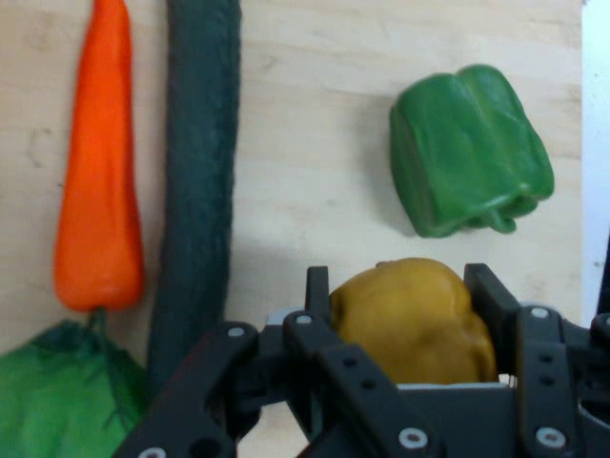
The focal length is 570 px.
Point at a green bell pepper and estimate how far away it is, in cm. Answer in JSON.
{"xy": [468, 148], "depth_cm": 27.7}
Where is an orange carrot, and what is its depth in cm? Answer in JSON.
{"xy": [95, 163], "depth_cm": 28.1}
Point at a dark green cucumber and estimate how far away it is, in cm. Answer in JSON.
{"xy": [198, 181], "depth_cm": 27.7}
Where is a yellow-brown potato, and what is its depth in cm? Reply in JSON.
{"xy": [409, 317], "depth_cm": 16.6}
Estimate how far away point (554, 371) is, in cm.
11.3
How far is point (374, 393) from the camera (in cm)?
10.5
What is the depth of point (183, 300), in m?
0.27
